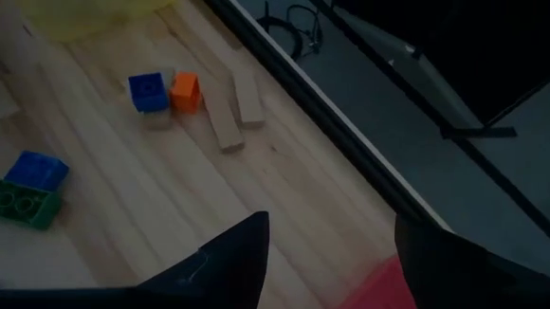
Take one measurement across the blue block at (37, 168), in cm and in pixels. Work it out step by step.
Physical size ≈ 3.1 cm
Edges: (33, 187), (41, 155)
Size in the image = √((41 - 33)² + (187 - 155)²) = 33 px
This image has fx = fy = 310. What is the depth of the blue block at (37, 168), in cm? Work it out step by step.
Distance = focal length · physical size / size in the image = 310 · 3.1 / 33 = 29.1 cm
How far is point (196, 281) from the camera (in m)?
0.061
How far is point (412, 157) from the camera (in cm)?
143.6
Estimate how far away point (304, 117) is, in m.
0.384
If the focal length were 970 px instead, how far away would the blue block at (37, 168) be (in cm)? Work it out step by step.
Distance = focal length · physical size / size in the image = 970 · 3.1 / 33 = 91.1 cm
